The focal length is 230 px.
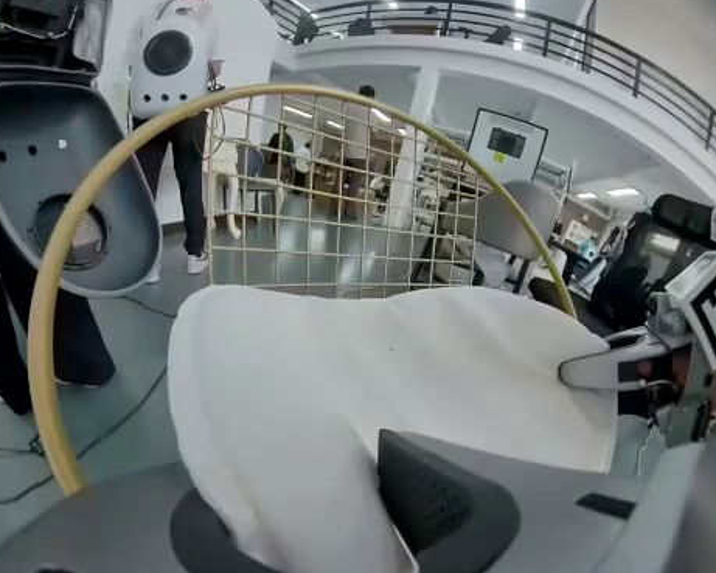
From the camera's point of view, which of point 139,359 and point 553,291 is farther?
point 553,291

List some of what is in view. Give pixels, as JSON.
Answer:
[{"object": "fabric", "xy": [353, 384]}]

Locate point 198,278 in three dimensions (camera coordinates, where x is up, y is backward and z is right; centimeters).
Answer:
(6.3, -113.9, -88.0)

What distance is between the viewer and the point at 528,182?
0.690 m

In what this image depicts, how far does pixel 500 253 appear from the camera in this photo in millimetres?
996

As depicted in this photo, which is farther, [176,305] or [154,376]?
[176,305]

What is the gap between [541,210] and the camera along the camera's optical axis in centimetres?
73.9

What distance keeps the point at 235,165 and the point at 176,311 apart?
1.208 metres

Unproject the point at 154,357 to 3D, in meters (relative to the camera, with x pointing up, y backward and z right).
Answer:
(-0.235, -0.634, -0.719)

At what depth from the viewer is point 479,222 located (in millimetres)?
846

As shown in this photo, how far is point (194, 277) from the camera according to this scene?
1.142m

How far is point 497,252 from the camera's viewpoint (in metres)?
0.990

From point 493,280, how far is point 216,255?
63.64 inches

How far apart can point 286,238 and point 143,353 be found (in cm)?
154.5

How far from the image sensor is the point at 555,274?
316 millimetres

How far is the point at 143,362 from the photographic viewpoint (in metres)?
0.601

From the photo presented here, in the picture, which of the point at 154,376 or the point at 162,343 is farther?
the point at 162,343

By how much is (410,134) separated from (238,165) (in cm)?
214.1
